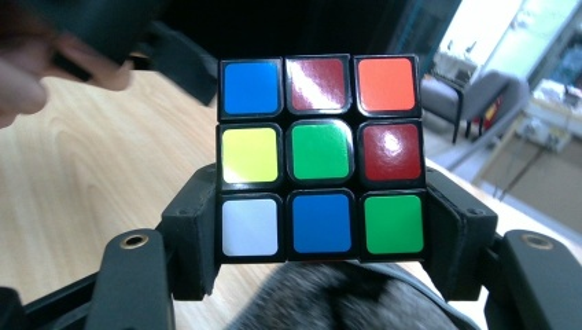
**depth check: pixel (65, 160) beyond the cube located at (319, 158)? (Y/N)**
Y

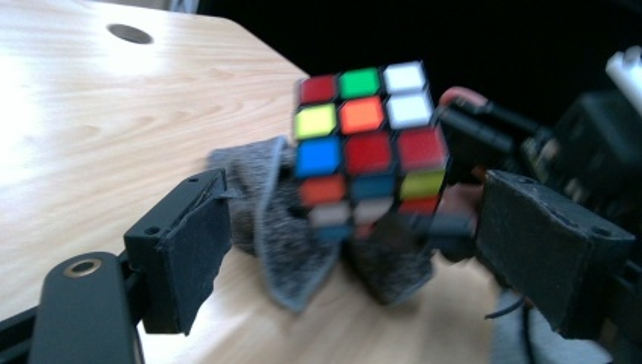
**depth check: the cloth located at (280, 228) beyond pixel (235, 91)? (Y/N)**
N

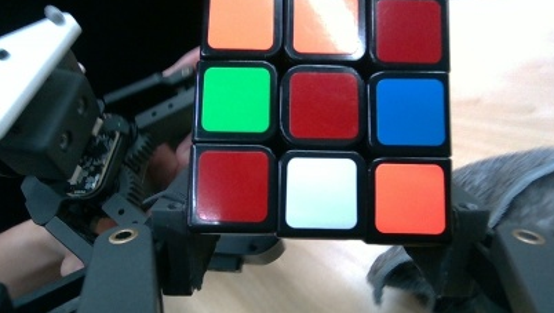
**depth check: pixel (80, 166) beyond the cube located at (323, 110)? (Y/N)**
Y

